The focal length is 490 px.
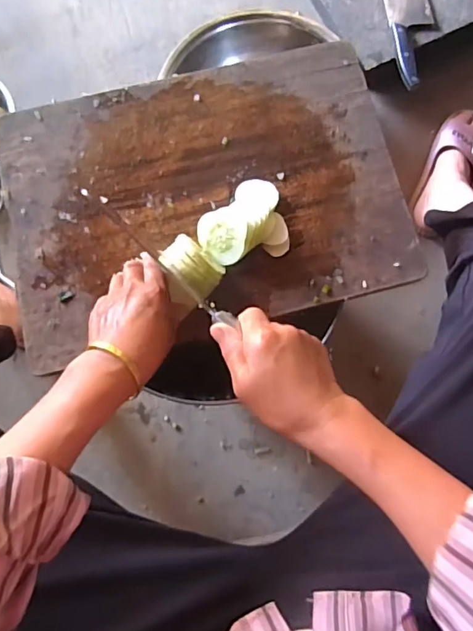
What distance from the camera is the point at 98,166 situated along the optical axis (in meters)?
0.577

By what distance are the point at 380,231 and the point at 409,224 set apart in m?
0.034

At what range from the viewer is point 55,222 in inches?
22.48

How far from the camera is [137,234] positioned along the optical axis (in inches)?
22.18

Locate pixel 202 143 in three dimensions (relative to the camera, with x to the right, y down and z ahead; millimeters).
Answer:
(-40, -206, 575)

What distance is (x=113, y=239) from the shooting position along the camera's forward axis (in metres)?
0.562

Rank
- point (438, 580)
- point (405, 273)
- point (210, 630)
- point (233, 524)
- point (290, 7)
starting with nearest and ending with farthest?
point (438, 580)
point (210, 630)
point (405, 273)
point (233, 524)
point (290, 7)

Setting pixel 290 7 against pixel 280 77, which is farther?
pixel 290 7

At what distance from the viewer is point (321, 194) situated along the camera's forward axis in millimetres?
557

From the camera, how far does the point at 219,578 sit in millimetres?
466

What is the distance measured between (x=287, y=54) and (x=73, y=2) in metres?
0.651

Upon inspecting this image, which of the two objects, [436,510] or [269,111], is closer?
[436,510]

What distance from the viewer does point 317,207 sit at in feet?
1.823

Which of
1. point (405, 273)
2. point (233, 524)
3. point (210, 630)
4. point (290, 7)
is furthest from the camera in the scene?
point (290, 7)

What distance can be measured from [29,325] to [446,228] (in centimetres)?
55.0

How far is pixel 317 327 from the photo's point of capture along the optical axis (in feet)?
1.806

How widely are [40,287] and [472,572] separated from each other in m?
0.478

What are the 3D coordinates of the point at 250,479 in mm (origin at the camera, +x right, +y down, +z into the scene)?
(25, 268, 847)

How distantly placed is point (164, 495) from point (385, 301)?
0.506m

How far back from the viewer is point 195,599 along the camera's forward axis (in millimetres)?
461

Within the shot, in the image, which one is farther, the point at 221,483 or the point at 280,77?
the point at 221,483

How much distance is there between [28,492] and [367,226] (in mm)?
413

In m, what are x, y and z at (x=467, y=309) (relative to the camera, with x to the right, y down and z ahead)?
(0.231, -0.007, 0.477)
